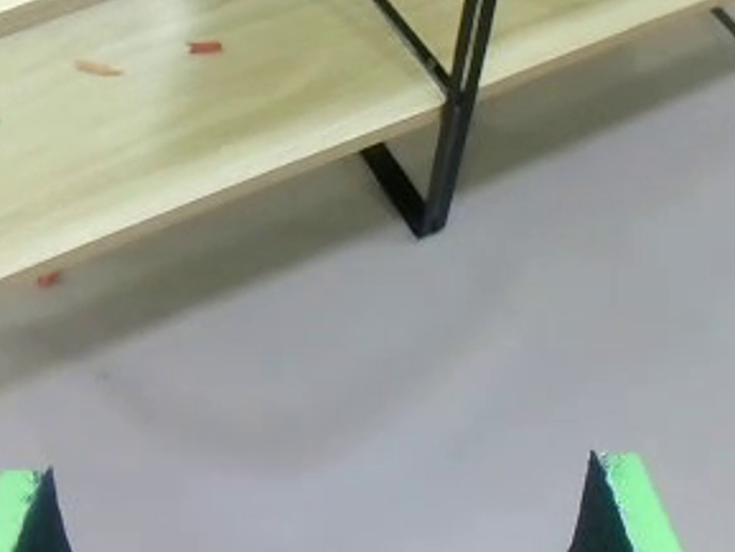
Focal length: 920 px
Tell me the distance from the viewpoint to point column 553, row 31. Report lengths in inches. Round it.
Approximately 24 inches
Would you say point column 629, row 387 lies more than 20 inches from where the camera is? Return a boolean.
True
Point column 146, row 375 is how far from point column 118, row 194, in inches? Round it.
Approximately 7 inches
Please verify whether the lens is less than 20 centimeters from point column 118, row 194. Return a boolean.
False
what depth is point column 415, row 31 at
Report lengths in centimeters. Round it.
Approximately 61 centimeters
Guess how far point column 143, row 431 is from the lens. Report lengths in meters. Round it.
Approximately 0.62 meters
